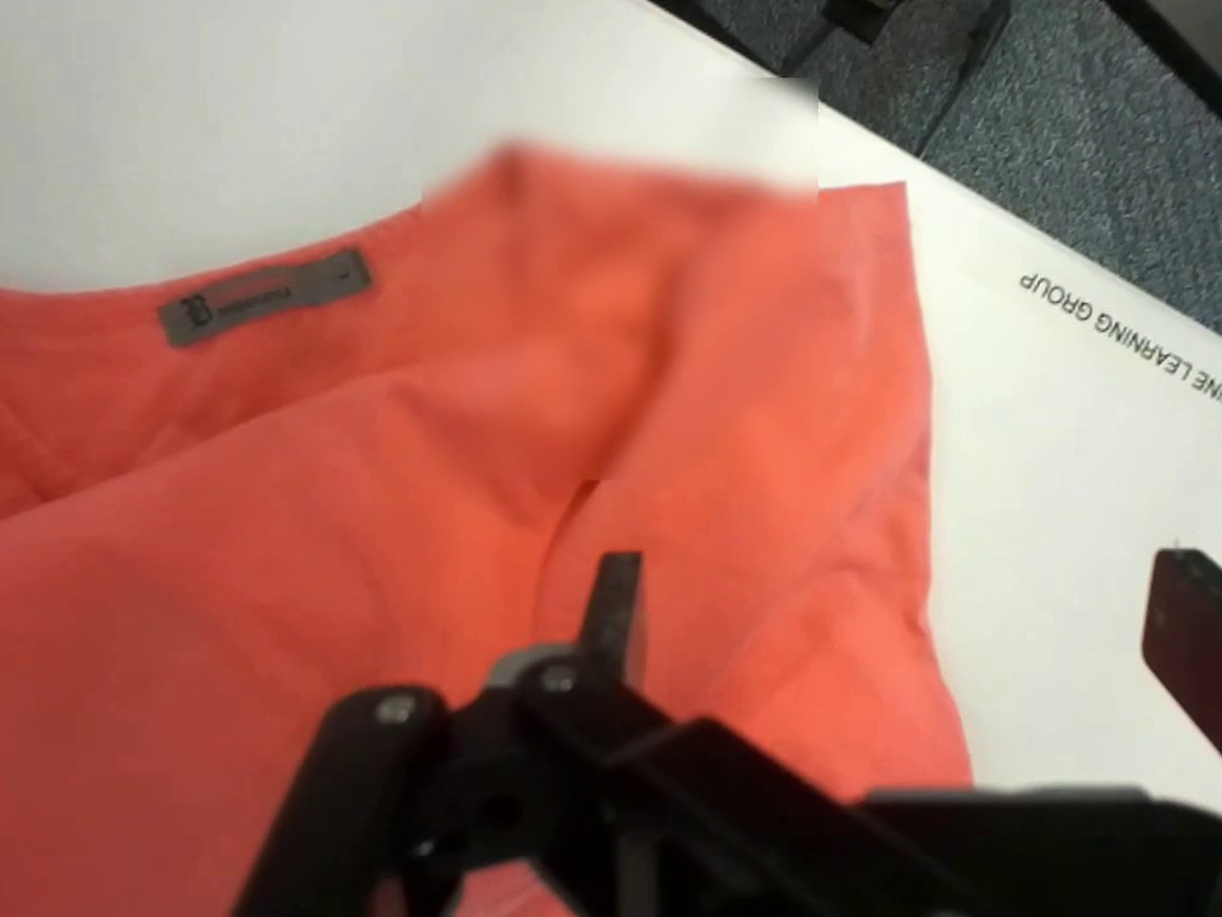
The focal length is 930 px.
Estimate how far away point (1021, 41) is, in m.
1.055
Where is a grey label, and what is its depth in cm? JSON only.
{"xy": [266, 298], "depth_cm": 29.0}
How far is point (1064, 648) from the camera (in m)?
0.345
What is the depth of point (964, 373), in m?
0.322
